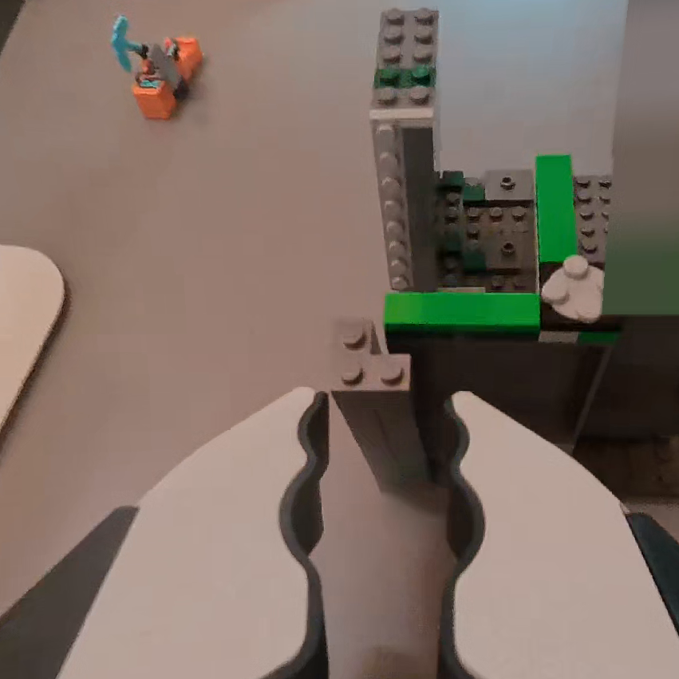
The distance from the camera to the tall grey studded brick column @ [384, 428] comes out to 15 cm.
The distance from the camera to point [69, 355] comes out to 24 cm.
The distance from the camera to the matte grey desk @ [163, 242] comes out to 27 cm.
